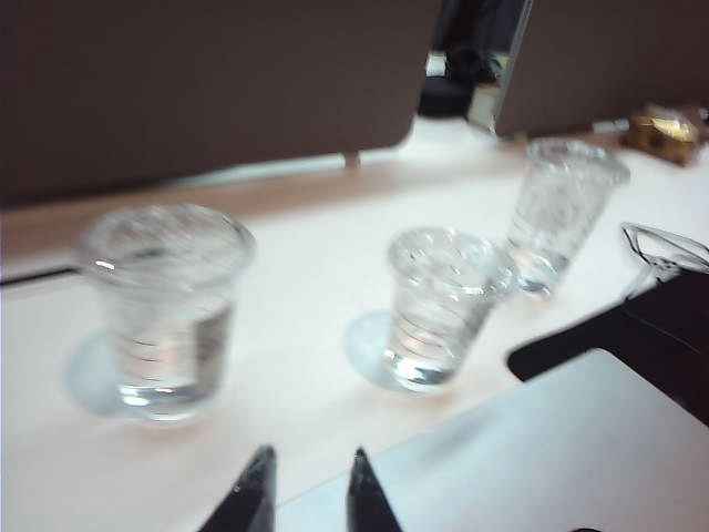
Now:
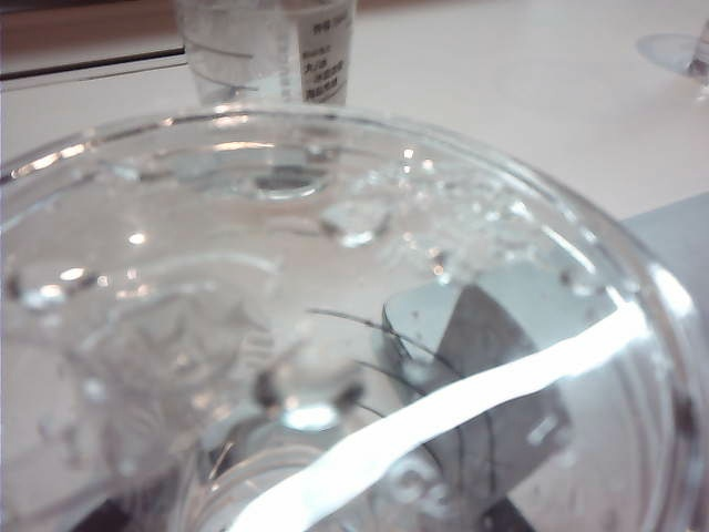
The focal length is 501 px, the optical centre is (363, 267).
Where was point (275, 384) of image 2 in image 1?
out of view
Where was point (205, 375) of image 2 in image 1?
out of view
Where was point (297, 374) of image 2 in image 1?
out of view
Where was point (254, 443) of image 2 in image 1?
out of view
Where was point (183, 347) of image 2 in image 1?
out of view
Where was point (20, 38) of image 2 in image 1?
out of view
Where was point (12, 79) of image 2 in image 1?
out of view
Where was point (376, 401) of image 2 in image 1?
out of view
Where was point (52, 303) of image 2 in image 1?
out of view
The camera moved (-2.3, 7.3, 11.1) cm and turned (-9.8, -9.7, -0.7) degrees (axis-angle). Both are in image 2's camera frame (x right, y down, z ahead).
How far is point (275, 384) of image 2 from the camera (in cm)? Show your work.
Match in image 1: out of view, so can't triangulate
Depth by eye ≈ 19.1 cm
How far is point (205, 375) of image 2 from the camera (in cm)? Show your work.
Match in image 1: out of view, so can't triangulate
Depth by eye ≈ 19.2 cm
